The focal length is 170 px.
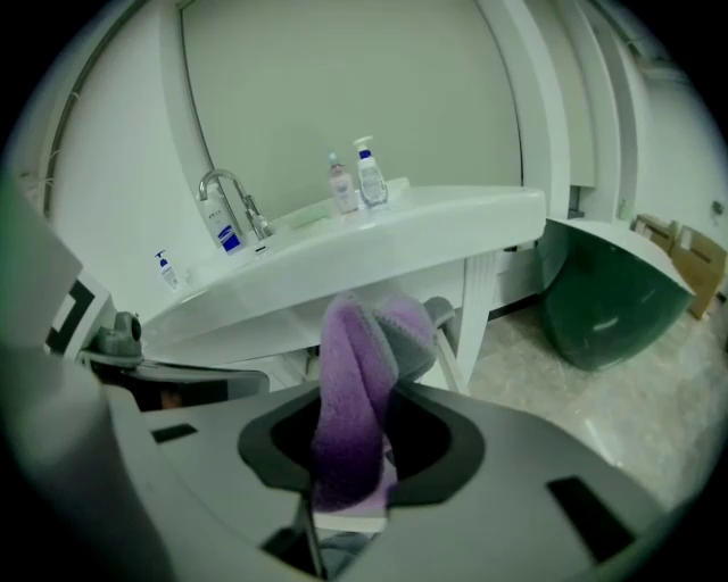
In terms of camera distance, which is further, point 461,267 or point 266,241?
point 266,241

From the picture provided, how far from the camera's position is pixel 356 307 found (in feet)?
0.295

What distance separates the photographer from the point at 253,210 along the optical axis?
432 mm

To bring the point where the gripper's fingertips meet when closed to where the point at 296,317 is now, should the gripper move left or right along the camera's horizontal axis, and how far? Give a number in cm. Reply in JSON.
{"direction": "left", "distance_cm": 7.9}

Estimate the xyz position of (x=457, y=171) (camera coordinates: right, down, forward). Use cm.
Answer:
(43.6, -58.1, 65.9)

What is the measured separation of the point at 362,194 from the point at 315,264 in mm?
350

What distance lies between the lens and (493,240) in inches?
4.99

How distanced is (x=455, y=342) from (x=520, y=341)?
0.822 m

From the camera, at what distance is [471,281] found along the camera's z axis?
0.640ft

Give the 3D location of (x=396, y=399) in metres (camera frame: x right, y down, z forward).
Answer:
(0.016, 0.055, 0.080)

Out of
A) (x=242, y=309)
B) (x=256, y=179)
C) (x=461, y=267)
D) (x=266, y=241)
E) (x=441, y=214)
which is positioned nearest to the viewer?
(x=441, y=214)

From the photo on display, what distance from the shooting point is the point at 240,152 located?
519mm

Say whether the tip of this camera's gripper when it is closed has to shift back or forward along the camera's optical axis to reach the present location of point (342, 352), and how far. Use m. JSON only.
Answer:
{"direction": "back", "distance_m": 0.027}

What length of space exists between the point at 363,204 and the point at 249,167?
57.3cm

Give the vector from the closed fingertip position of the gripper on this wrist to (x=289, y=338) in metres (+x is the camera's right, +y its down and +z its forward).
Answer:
(-0.098, 0.009, 0.116)

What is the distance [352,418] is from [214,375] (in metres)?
0.093

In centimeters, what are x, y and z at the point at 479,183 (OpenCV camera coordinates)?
(57.6, -55.8, 69.3)

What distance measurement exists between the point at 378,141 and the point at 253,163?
541 millimetres

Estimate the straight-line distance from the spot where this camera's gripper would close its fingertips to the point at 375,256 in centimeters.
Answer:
8.6

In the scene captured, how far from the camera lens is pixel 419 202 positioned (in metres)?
0.257

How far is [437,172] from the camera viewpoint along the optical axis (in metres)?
0.663

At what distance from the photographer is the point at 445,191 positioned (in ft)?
0.843

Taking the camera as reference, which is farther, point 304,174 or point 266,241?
point 304,174

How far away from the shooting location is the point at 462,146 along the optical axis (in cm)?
59.1

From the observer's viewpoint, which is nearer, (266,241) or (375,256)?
(375,256)

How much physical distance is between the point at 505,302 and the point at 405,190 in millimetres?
862

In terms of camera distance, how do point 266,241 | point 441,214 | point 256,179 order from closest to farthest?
point 441,214
point 266,241
point 256,179
